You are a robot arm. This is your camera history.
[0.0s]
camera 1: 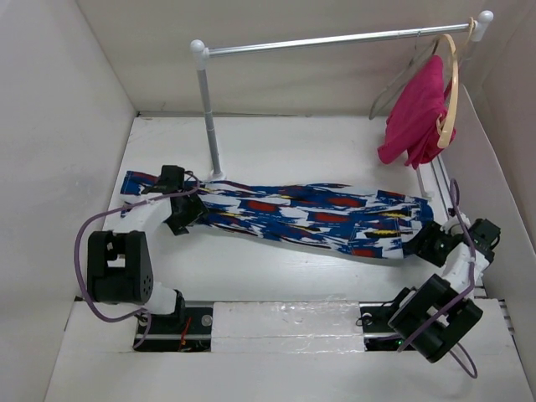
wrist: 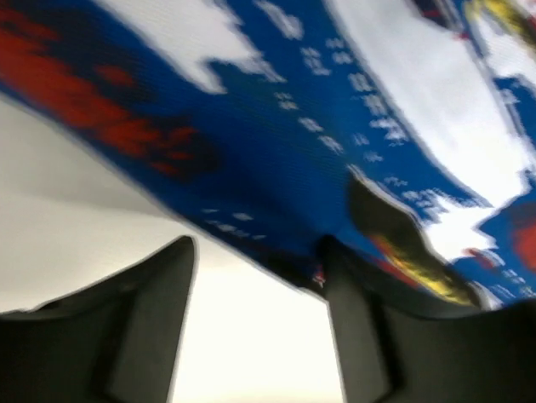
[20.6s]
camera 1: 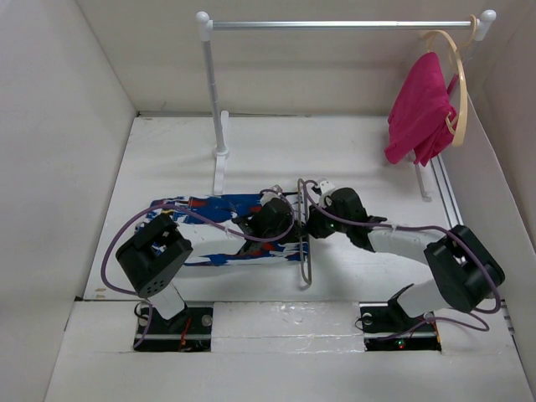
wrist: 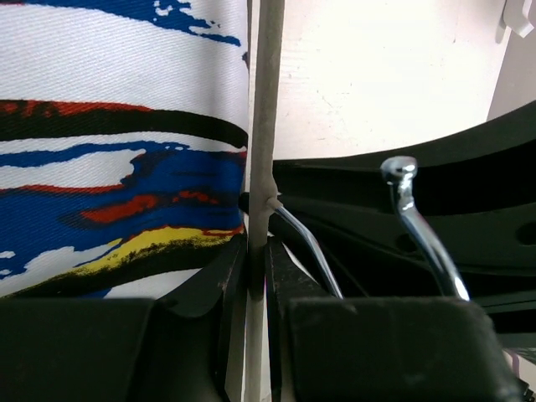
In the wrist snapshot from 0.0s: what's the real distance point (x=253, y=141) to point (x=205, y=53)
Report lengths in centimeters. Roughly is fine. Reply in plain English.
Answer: Looks like 3 cm.
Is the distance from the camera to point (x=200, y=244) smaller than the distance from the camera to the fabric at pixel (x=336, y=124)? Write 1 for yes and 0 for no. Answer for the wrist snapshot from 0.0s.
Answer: 0
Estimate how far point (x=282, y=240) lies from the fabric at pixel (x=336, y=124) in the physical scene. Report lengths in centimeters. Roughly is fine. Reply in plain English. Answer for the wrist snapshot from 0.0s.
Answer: Roughly 5 cm in a straight line.
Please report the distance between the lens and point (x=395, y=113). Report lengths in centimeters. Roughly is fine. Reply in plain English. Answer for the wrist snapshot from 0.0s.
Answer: It's about 12 cm away.
